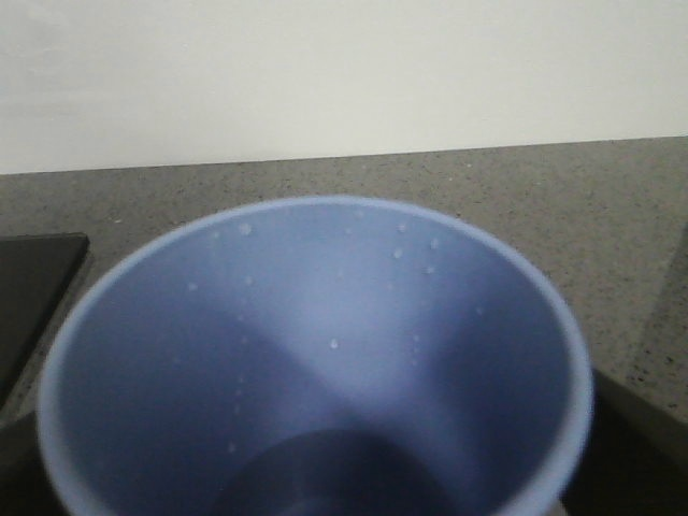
Question: Find the depth of the point at x=588, y=145.
A) 79 cm
B) 144 cm
C) 43 cm
D) 24 cm
Answer: C

Question: Figure out the depth difference between the point at x=683, y=130 and the closer point at x=113, y=249
A) 28 cm
B) 4 cm
C) 8 cm
D) 15 cm
Answer: D

Question: Would you say the point at x=474, y=106 sits under 64 cm away from the camera?
A) Yes
B) No
Answer: A

